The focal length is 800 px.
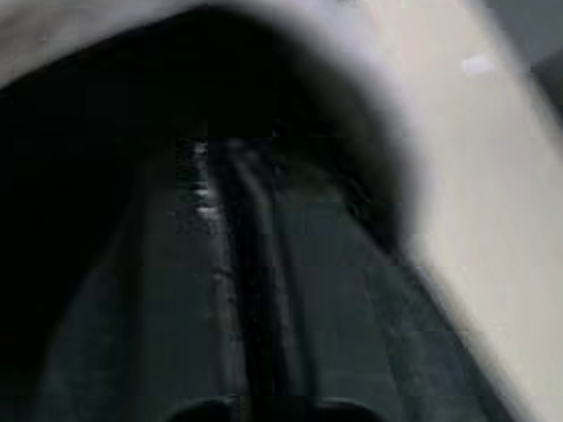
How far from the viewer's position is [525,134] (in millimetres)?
186

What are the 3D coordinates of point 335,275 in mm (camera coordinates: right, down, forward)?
(4, 5, 69)

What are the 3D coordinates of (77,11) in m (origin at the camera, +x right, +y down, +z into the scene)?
(-0.019, -0.019, 0.073)

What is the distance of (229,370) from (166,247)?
0.013 meters

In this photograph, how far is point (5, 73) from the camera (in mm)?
73

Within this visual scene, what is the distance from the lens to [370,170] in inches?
3.49

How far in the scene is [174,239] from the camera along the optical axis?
0.233ft

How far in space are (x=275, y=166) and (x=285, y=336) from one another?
2.1cm

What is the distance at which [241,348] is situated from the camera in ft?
0.210

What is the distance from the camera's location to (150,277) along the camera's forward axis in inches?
2.66

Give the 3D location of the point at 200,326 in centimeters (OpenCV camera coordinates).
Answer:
(-0.6, 0.9, 6.4)

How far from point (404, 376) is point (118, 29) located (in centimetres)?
4.1

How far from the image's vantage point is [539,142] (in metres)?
0.185

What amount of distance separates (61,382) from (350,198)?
0.033 meters

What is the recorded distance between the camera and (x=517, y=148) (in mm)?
183

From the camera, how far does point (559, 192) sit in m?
0.177
